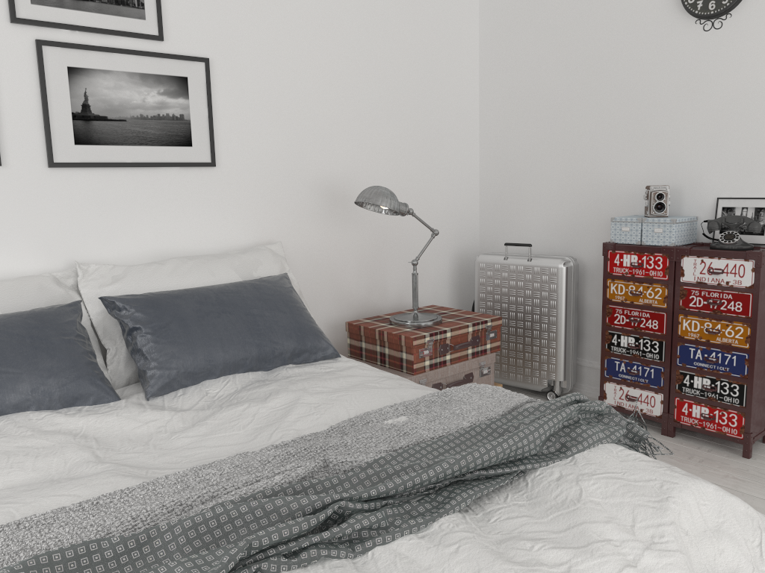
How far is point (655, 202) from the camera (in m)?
3.22
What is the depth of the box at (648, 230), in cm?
331.4
